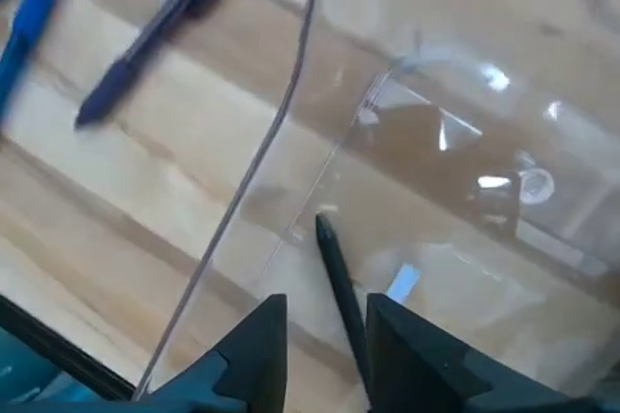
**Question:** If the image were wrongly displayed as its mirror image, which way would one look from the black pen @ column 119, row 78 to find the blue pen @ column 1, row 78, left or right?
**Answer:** right

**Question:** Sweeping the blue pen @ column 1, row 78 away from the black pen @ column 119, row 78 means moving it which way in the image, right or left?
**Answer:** left

